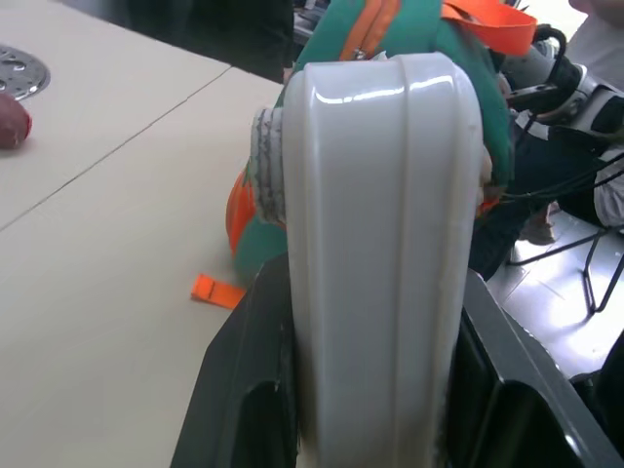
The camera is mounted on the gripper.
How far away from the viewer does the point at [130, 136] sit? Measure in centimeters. 49.8 cm.
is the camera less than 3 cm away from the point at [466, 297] Nope.
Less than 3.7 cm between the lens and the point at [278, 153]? Nope.
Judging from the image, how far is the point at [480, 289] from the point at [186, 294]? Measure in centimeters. 31.3 cm.
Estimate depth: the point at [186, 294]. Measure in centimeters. 34.6 cm.
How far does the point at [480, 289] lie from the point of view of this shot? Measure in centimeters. 7.0 cm.
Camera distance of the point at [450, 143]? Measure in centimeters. 5.7 cm.
